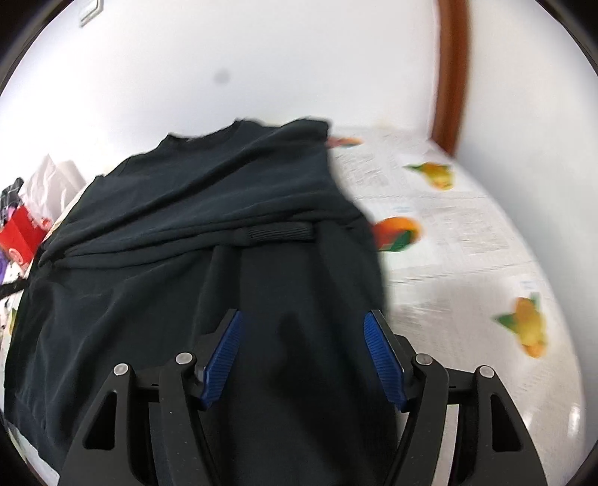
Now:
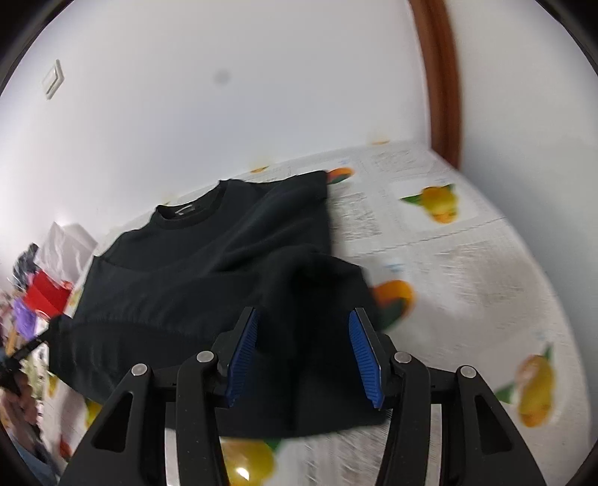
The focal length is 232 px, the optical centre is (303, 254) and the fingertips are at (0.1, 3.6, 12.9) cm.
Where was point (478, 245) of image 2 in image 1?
[471, 209]
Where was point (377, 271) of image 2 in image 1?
[383, 210]
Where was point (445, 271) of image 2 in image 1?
[444, 221]
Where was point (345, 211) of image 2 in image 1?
[354, 166]
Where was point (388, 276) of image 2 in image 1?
[394, 214]
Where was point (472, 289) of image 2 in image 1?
[468, 237]
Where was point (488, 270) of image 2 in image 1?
[480, 227]
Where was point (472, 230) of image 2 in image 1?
[466, 199]
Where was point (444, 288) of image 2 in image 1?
[443, 231]
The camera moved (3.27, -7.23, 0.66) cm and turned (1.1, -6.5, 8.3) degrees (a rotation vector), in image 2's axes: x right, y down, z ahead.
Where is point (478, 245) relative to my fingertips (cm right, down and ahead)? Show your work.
In image 1: (471, 209)
Lens distortion: too large to triangulate
Depth by eye ≈ 19.6 cm
Right of the camera ≈ 18.8 cm
Down from the camera ≈ -1.0 cm
From the fingertips = (right, down, depth) - fingertips = (18.8, -1.0, 19.6) - (0.1, 3.6, 12.9) = (18.7, -4.6, 6.7) cm
Between the fingers? no
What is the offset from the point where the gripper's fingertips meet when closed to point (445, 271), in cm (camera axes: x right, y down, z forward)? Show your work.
In image 1: (444, 221)
Lens distortion: too large to triangulate
Depth by eye ≈ 19.0 cm
Right of the camera ≈ 13.6 cm
Down from the camera ≈ 1.6 cm
From the fingertips = (right, down, depth) - fingertips = (13.6, 1.6, 19.0) - (0.1, 3.6, 12.9) = (13.5, -2.0, 6.1) cm
Between the fingers? no
